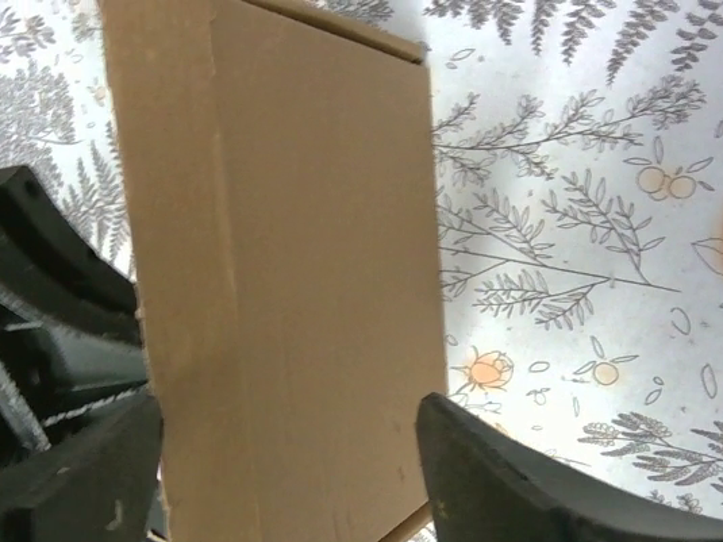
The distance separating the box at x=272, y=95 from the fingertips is 9.1 centimetres.
